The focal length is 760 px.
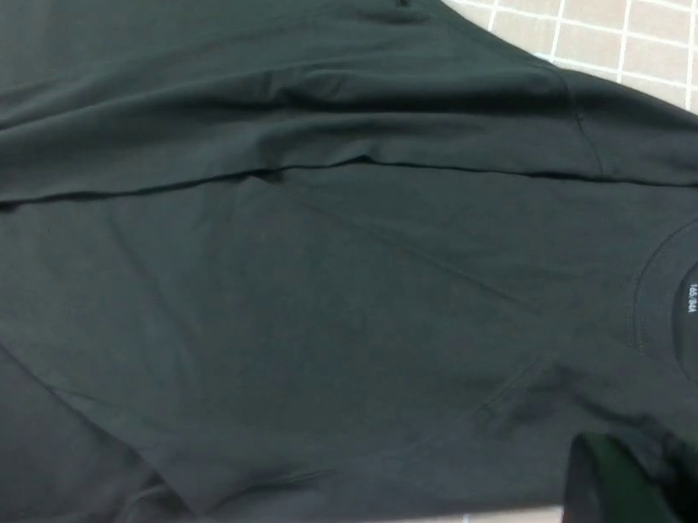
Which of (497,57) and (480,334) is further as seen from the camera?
(497,57)

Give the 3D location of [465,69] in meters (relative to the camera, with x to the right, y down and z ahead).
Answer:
(0.079, -0.130, 0.521)

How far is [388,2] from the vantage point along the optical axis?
553mm

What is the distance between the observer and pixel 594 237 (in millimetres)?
457

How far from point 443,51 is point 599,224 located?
165mm

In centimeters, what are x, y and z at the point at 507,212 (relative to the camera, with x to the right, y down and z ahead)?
(9.7, -3.0, 46.8)

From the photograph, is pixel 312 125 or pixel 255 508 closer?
pixel 255 508

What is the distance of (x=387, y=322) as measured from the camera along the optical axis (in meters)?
0.43

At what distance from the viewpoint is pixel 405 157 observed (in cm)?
48.7

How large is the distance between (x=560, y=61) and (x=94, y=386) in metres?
0.37

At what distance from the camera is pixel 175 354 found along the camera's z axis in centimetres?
42.0

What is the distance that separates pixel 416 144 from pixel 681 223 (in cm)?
16.9

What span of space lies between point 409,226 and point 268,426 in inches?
5.80

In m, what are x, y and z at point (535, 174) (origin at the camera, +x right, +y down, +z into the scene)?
(0.117, -0.055, 0.483)

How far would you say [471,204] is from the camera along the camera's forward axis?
47.1 cm

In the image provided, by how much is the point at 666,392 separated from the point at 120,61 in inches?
15.77

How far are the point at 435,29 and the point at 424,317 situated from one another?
225 mm

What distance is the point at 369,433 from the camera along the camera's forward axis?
1.300 feet

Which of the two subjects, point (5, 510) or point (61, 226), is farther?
point (61, 226)

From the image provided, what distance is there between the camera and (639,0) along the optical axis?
22.27 inches

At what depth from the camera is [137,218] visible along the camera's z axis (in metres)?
0.47
